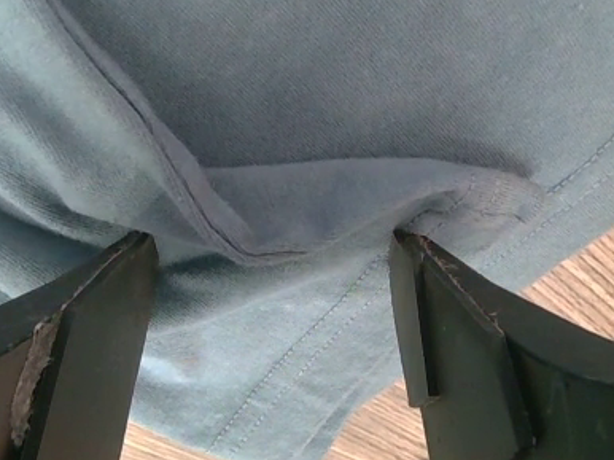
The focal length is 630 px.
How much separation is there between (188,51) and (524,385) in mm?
83

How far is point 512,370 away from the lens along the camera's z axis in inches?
3.08

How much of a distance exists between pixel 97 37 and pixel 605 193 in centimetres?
12.1

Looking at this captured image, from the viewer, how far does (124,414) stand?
0.13 m

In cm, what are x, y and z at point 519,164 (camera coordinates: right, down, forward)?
(4.9, -1.5, 14.4)

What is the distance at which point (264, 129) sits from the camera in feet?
0.43

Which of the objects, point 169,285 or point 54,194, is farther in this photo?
point 169,285

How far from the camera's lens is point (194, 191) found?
0.13 m

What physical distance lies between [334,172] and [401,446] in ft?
0.39

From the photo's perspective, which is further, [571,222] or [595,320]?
[595,320]

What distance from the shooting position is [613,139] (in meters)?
0.14

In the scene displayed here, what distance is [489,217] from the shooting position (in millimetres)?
150

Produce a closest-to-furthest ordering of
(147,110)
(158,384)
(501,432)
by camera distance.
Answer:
1. (501,432)
2. (147,110)
3. (158,384)

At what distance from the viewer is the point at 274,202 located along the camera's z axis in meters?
0.14

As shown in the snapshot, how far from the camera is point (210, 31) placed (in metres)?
0.12

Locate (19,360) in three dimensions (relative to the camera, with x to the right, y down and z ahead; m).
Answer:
(-0.035, 0.016, 0.077)

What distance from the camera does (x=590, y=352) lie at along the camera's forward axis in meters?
0.08

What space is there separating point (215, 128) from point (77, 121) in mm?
28

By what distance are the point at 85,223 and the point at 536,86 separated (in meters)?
0.10

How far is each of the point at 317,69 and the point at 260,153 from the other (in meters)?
0.02

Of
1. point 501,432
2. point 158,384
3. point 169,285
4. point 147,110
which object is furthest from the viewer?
point 158,384

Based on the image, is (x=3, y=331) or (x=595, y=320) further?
(x=595, y=320)

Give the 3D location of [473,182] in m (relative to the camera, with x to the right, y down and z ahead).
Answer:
(0.037, -0.011, 0.140)
